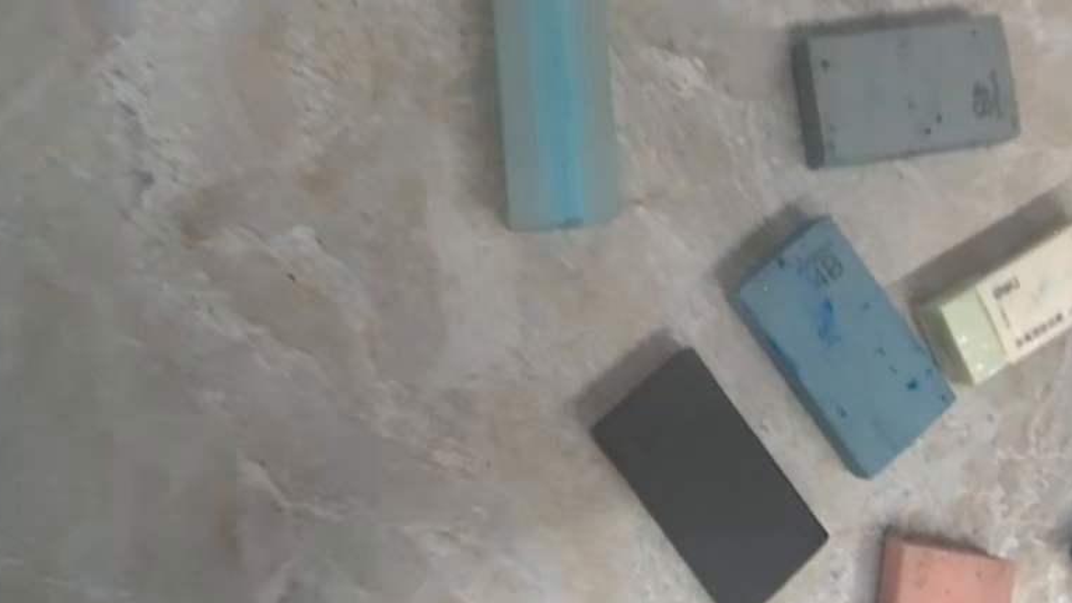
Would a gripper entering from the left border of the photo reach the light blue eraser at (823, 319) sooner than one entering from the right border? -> No
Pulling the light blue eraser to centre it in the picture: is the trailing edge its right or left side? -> Right
